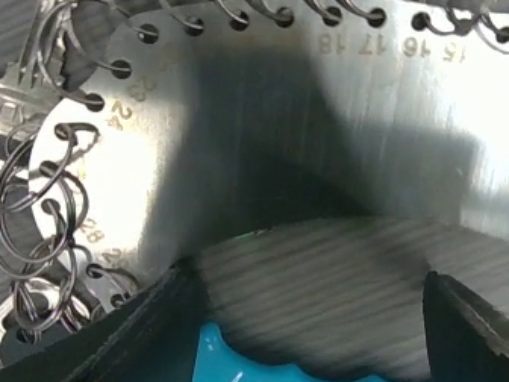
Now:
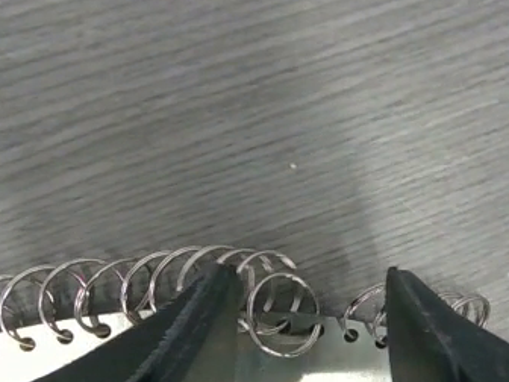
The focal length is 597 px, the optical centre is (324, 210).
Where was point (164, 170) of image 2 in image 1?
out of view
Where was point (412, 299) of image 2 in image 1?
on the gripper
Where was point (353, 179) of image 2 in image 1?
out of view
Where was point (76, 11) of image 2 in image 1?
out of view
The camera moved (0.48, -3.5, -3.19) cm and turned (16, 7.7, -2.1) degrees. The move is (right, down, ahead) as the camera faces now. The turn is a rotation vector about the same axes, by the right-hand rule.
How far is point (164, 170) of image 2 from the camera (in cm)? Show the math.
Match in image 1: out of view, so can't triangulate
Depth by eye ~ 16.0 cm
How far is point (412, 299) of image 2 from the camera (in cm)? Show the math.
Match in image 1: it moves with the camera, so can't triangulate
Depth by eye ~ 11.8 cm
